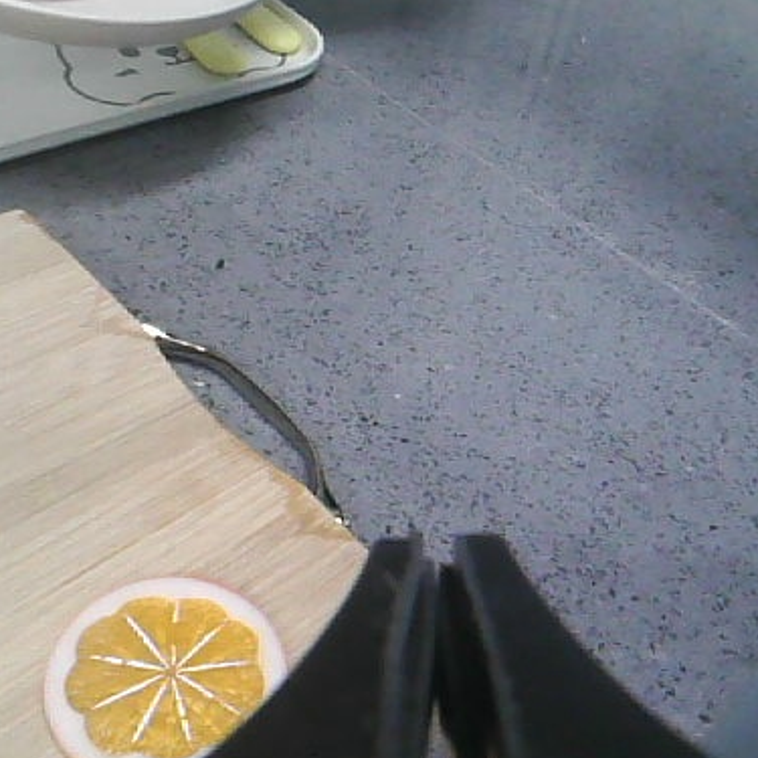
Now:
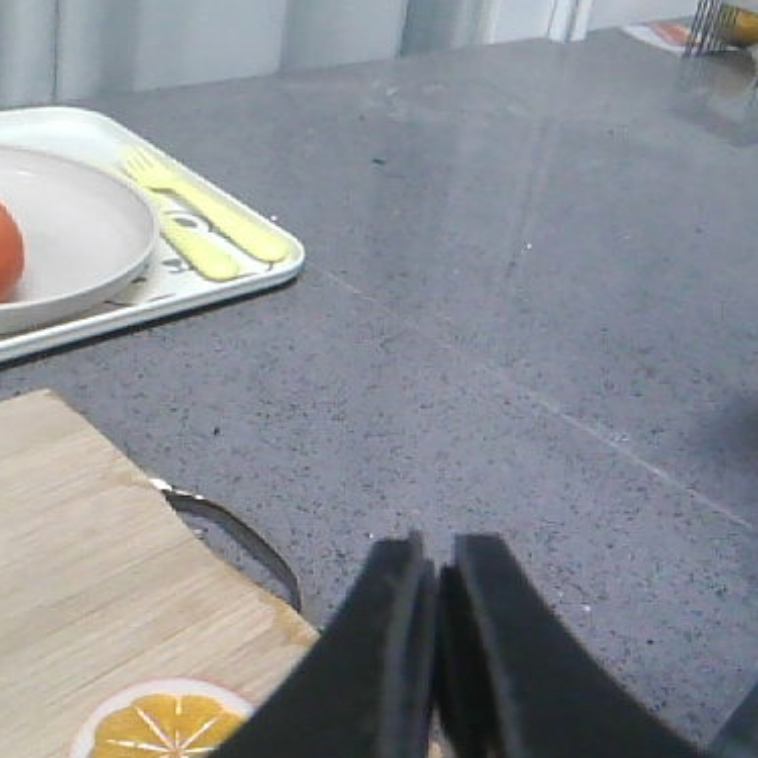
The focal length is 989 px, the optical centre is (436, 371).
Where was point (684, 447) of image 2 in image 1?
[756, 293]
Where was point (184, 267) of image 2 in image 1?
[183, 58]
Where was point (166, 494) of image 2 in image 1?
[161, 344]
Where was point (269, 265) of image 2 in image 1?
[282, 58]
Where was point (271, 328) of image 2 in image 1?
[284, 137]
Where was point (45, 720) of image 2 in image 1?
[20, 625]
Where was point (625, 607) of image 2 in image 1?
[686, 486]
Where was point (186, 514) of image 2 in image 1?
[186, 367]
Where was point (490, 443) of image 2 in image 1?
[535, 285]
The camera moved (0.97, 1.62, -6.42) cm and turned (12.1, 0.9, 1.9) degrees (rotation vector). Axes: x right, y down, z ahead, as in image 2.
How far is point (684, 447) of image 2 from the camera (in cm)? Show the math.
Match in image 1: (756, 293)
Lens distortion: small
With the camera's turn undone = (756, 293) rotated by (-12.1, -0.9, -1.9) degrees = (741, 492)
Shift in x = 741 − 684 = 57 px
Pixels from centre = 741 − 436 = 305 px
Depth = (focal length × move right − pixels from centre × move ahead) / shift = (989 × 0.97 − 305 × (-6.42)) / 57 = (959.33 − (-1958.1)) / 57 = 2917.43 / 57 = 51.2 cm
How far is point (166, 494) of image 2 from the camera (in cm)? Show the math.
Match in image 1: (161, 344)
Lens distortion: small
With the camera's turn undone = (161, 344) rotated by (-12.1, -0.9, -1.9) degrees = (142, 565)
Shift in y = 565 − 494 = 71 px
Pixels from centre = 565 − 371 = 194 px
Depth = (focal length × move down − pixels from centre × move ahead) / shift = (989 × 1.62 − 194 × (-6.42)) / 71 = (1602.18 − (-1245.48)) / 71 = 2847.66 / 71 = 40.1 cm
